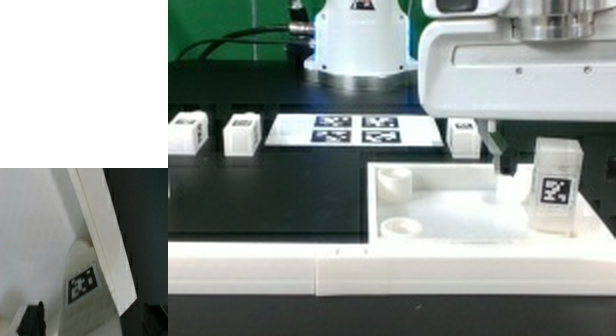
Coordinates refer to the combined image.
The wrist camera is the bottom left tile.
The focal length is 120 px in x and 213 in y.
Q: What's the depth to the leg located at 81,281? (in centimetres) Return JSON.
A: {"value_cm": 8.9}
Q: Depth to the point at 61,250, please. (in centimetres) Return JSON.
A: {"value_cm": 14.3}
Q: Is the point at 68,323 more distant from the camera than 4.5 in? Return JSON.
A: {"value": false}
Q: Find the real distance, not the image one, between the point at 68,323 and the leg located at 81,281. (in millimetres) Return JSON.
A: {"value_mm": 24}
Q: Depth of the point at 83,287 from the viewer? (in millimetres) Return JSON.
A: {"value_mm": 83}
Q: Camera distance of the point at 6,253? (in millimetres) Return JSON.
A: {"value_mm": 136}
